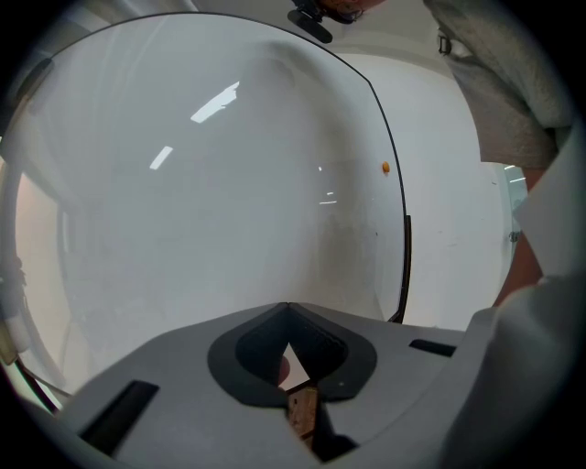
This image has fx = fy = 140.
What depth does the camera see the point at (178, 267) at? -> about 11.4 cm
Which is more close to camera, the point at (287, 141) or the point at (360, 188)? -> the point at (287, 141)
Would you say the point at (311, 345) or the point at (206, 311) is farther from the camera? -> the point at (206, 311)
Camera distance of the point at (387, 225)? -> about 30.0 cm
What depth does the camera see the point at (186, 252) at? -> about 11.9 cm
